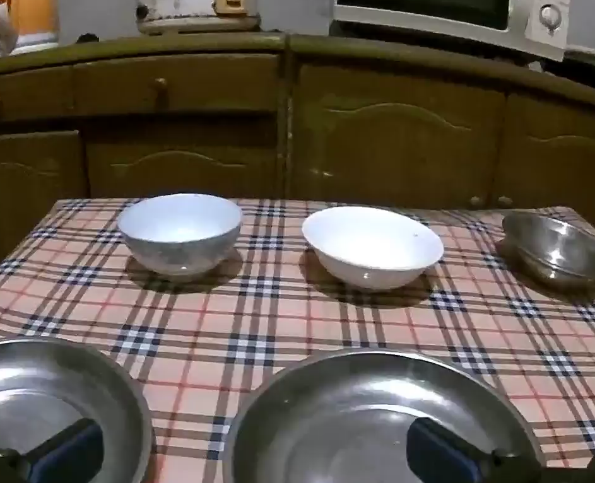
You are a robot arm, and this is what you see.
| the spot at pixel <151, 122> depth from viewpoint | 818mm |
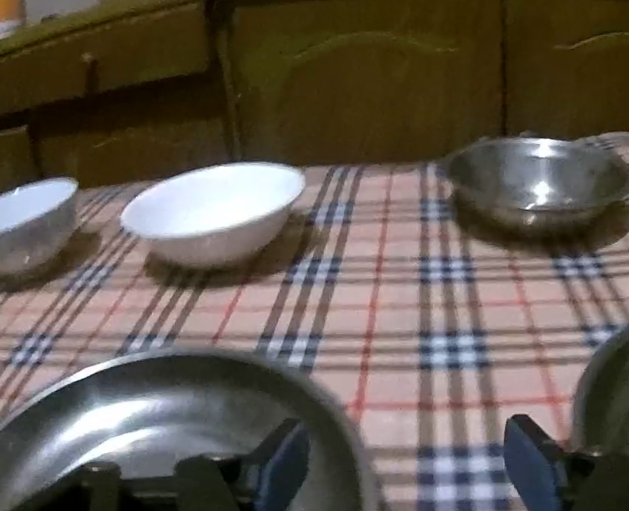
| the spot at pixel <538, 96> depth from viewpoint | 684mm |
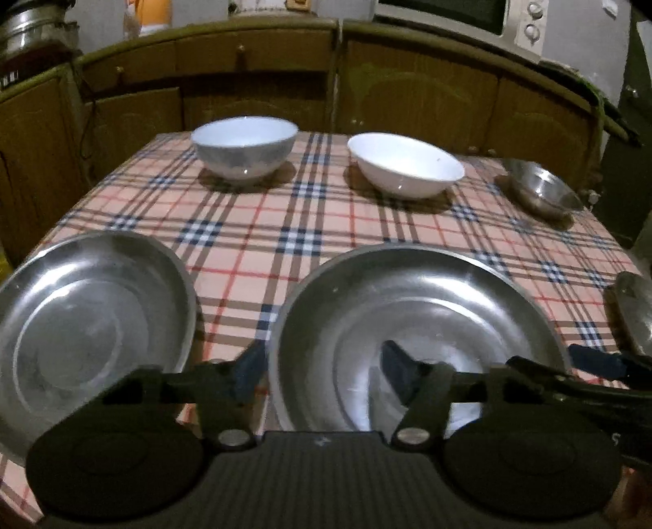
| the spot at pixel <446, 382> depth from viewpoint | 86mm |
